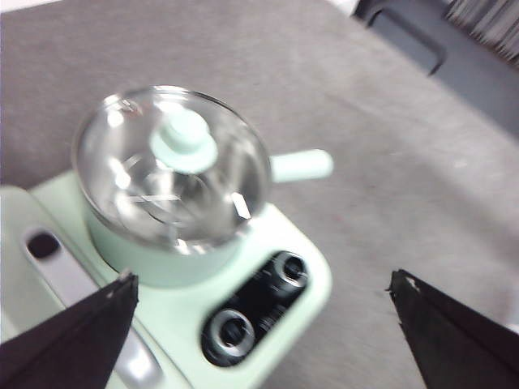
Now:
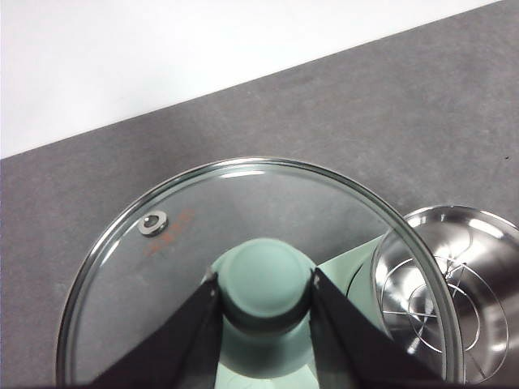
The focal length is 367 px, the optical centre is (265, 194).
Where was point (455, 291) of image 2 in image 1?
[192, 178]
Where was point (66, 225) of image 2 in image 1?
out of view
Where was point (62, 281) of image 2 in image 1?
out of view
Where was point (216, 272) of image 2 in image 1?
moved
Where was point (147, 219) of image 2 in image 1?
moved
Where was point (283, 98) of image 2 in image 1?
[29, 34]
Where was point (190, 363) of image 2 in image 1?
on the gripper
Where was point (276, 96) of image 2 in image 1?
[21, 33]
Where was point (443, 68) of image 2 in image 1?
[200, 11]
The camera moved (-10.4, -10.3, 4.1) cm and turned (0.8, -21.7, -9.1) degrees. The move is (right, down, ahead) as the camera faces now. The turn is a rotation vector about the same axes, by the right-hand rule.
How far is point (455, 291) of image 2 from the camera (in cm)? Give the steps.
Match in image 1: (192, 178)
Lens distortion: small
With the camera's turn undone = (192, 178) rotated by (-0.8, 21.7, 9.1) degrees = (335, 183)
Disparity in x = 335 − 455 = -120 px
Pixels from centre = 335 − 265 = 70 px
Depth = (focal length × move right − pixels from centre × move ahead) / disparity = (367 × (-10.4) − 70 × 4.1) / (-120) = (-3816.8 − 287) / (-120) = -4103.8 / (-120) = 34.2 cm
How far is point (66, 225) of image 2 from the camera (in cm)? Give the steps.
Match in image 1: out of view, so can't triangulate
Depth by eye ≈ 43.3 cm
